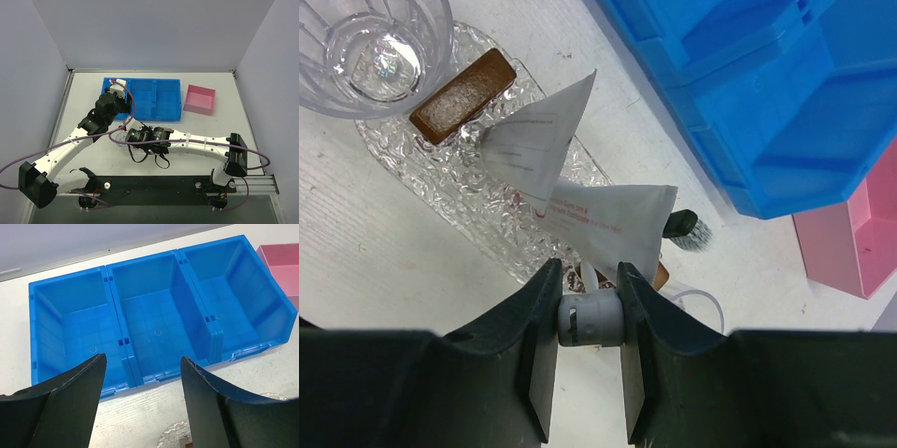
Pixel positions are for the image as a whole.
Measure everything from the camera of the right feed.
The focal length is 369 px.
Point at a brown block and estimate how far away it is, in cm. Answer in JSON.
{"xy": [462, 94], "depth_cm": 18.6}
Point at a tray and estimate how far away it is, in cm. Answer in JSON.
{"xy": [439, 187], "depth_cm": 26.5}
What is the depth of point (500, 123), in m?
0.189
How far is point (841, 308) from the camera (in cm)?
54.0
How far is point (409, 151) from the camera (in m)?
0.251
